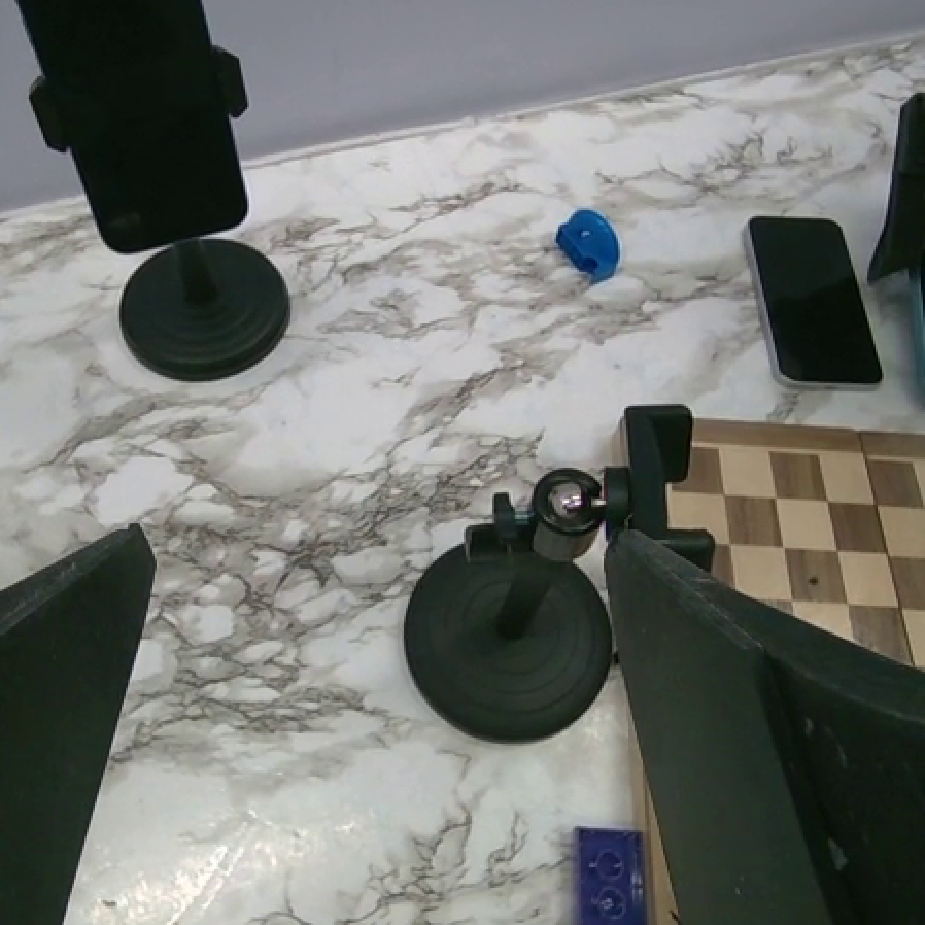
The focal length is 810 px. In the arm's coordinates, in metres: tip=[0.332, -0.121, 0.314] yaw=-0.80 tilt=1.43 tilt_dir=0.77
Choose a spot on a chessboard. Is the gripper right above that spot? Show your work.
Chessboard: at (911, 544)
Spot straight below the gripper: (378, 802)
Gap right in the image ≈ 0.295 m
Gap up in the image ≈ 0.129 m
Image right, in the arm's axes = (cos(yaw), sin(yaw)) = (cos(-0.80), sin(-0.80)) = (0.697, -0.717)
Image up, in the arm's axes = (-sin(yaw), cos(yaw)) = (0.717, 0.697)
Move = gap right · image right + gap up · image up = 0.295 · (0.697, -0.717) + 0.129 · (0.717, 0.697) = (0.298, -0.122) m
New position = tip + move = (0.332, -0.121) + (0.298, -0.122) = (0.630, -0.243) m
Length of the move = √(0.298² + (-0.122)²) = 0.322 m
Lined up (within 0.02 m)? 0.322 ≥ 0.02, so no
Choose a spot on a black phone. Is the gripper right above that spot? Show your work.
Black phone: at (110, 13)
Spot straight below the gripper: (378, 802)
Gap right in the image ≈ -0.113 m
Gap up in the image ≈ 0.255 m
Image right, in the arm's axes = (cos(yaw), sin(yaw)) = (cos(-0.80), sin(-0.80)) = (0.697, -0.717)
Image up, in the arm's axes = (-sin(yaw), cos(yaw)) = (0.717, 0.697)
Move = gap right · image right + gap up · image up = -0.113 · (0.697, -0.717) + 0.255 · (0.717, 0.697) = (0.104, 0.259) m
New position = tip + move = (0.332, -0.121) + (0.104, 0.259) = (0.436, 0.138) m
Length of the move = √(0.104² + 0.259²) = 0.279 m
Lined up (within 0.02 m)? 0.279 ≥ 0.02, so no
